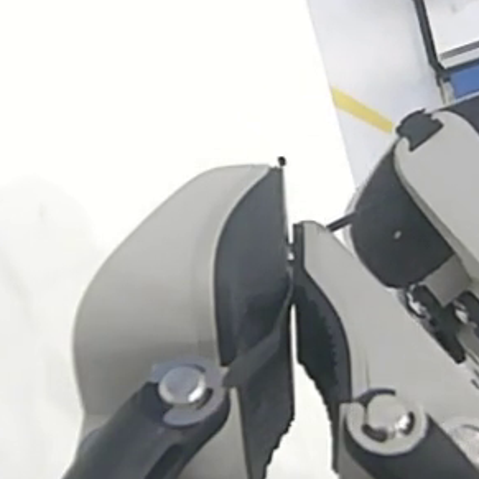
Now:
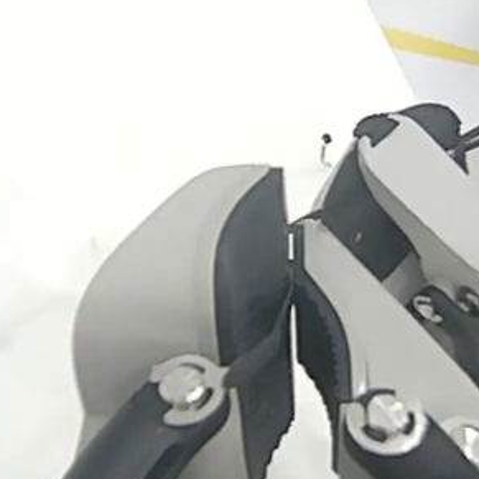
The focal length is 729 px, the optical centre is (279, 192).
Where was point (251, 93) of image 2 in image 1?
[204, 97]
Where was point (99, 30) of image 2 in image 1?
out of view
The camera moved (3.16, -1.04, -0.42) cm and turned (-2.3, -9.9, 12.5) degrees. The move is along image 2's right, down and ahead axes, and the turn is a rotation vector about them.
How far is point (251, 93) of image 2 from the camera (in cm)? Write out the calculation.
Match in image 1: (204, 97)
Lens distortion: small
With the camera's turn undone = (204, 97) rotated by (2.3, 9.9, -12.5) degrees = (307, 73)
Parallax in x = 307 - 251 = 56 px
Pixels from centre = 307 - 279 = 28 px
Depth = (focal length × move right - pixels from centre × move ahead) / parallax = (729 × 3.16 - 28 × (-0.42)) / 56 = (2303.64 - (-11.76)) / 56 = 2315.4 / 56 = 41.3 cm
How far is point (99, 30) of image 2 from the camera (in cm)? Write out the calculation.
Match in image 1: out of view, so can't triangulate
Depth by eye ≈ 33.0 cm
